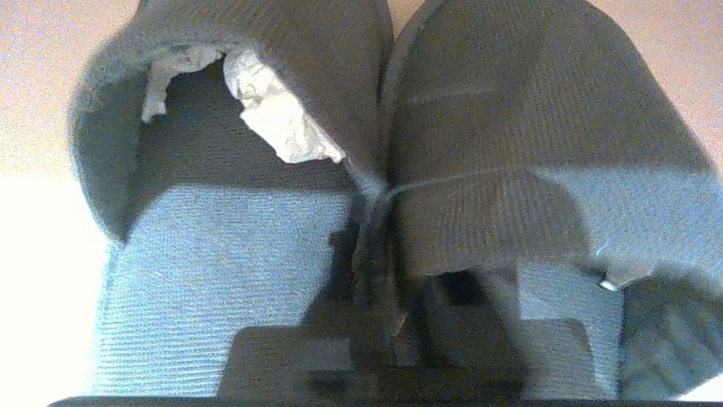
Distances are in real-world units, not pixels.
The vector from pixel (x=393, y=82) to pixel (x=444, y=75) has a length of 1.9 cm.
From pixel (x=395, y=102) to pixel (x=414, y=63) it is 1.7 cm.
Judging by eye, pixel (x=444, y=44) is 12.9 cm from the camera.
